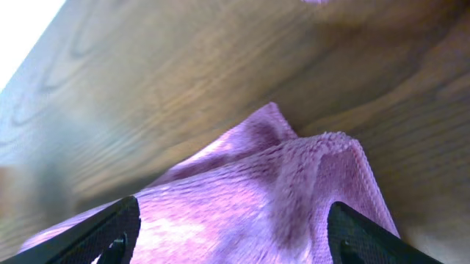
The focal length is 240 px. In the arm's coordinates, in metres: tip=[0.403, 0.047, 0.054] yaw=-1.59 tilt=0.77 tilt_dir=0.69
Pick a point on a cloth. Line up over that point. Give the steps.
Cloth: at (236, 206)
Going straight down, the gripper lands at: (277, 202)
Gap right in the image ≈ -0.028 m
Gap up in the image ≈ -0.006 m
Image right, in the arm's axes = (cos(yaw), sin(yaw)) = (cos(-1.59), sin(-1.59)) = (-0.019, -1.000)
Image up, in the arm's axes = (-sin(yaw), cos(yaw)) = (1.000, -0.019)
Move = gap right · image right + gap up · image up = -0.028 · (-0.019, -1.000) + (-0.006) · (1.000, -0.019) = (-0.005, 0.028) m
New position = tip + move = (0.403, 0.047) + (-0.005, 0.028) = (0.398, 0.075) m
Distance to move = √((-0.005)² + 0.028²) = 0.028 m
Lined up to begin with (within 0.02 m)? 0.028 ≥ 0.02, so no
